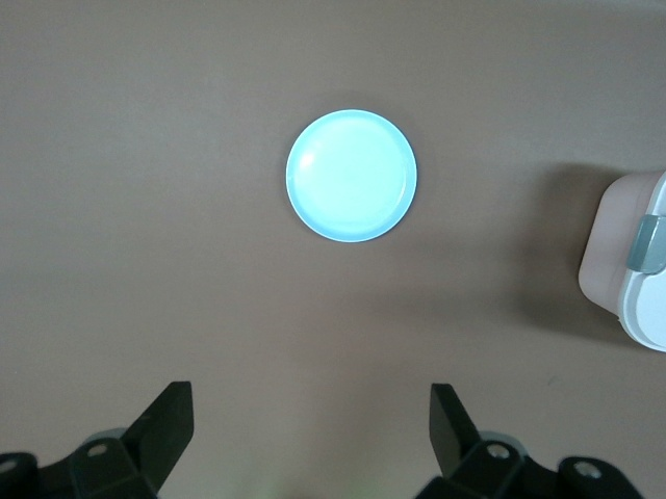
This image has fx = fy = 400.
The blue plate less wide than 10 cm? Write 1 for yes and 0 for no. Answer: 0
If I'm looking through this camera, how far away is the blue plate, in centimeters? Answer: ~58.4 cm
